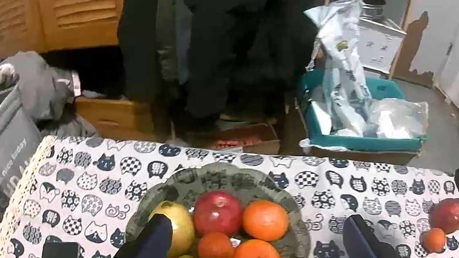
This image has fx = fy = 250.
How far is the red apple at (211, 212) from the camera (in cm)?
33.3
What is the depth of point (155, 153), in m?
0.413
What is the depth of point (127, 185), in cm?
38.0
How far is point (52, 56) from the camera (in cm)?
63.1
